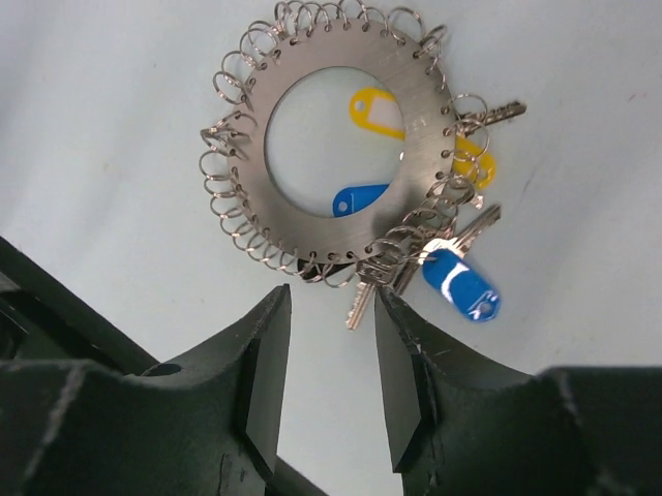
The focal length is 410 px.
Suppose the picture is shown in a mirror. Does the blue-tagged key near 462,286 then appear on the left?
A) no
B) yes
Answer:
B
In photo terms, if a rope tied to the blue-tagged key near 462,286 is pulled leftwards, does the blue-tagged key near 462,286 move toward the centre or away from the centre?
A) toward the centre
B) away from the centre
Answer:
A
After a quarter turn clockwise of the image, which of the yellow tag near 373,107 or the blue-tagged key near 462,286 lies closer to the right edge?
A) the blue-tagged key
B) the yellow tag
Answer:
B
